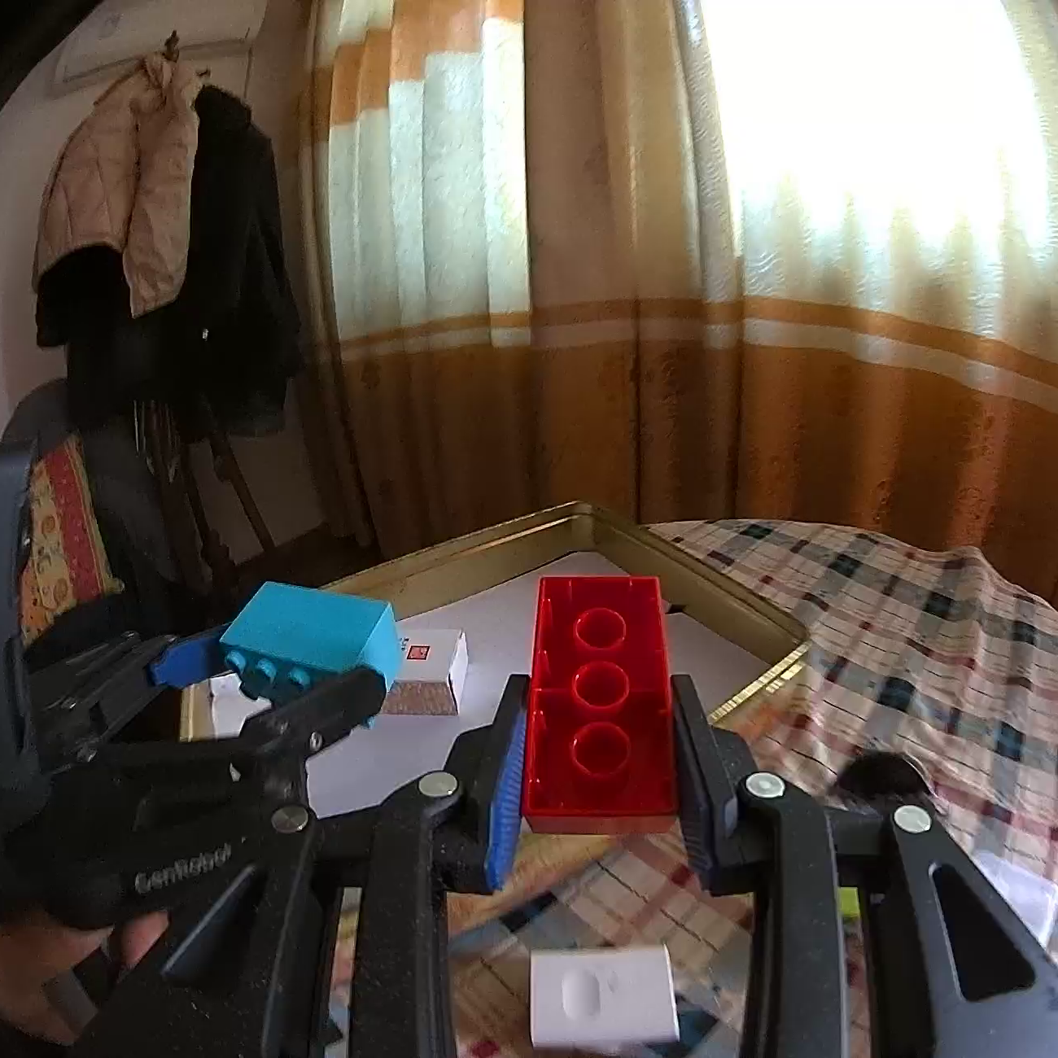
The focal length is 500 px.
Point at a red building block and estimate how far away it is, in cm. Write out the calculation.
Location: (601, 758)
Edges: (528, 704), (671, 704)
Size in pixels = 671 - 528 = 143 px
True size ≈ 3.2 cm
Depth = focal length * true size / size in pixels = 500 * 3.2 / 143 = 11.2 cm
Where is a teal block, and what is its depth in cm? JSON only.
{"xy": [294, 637], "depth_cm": 15.4}
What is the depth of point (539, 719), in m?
0.106
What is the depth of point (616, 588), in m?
0.129
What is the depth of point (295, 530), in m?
1.606
